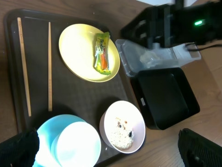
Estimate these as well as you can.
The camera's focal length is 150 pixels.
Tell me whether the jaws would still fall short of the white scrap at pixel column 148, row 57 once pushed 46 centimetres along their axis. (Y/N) N
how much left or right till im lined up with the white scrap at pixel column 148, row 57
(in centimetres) 11.7 centimetres right
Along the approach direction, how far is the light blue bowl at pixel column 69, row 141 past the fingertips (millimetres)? about 100 millimetres
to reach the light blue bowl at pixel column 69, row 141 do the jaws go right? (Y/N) N
